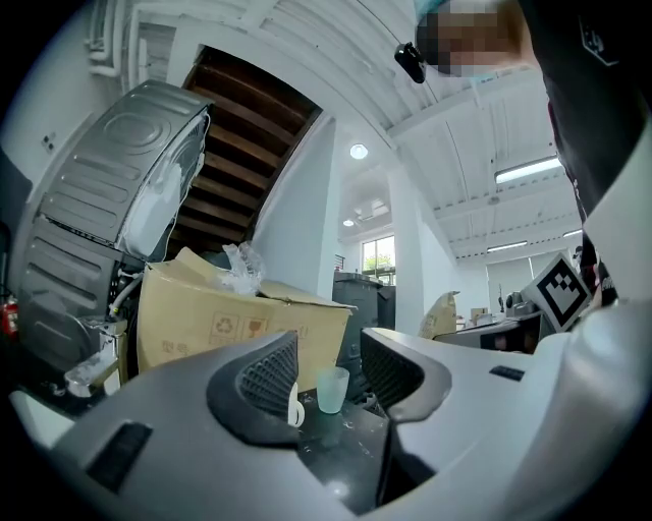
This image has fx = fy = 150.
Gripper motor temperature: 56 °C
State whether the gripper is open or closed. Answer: It is open.
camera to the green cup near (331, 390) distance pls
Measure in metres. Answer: 0.3 m.
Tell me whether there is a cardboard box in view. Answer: Yes, there is.
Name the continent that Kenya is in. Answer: Kenya is in Africa.
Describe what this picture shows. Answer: A gripper with black ridged pads faces a pale green cup and part of a white mug, with a large cardboard box, a metal appliance and a person in a white-ceilinged room around them.
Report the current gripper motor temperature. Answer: 56 °C
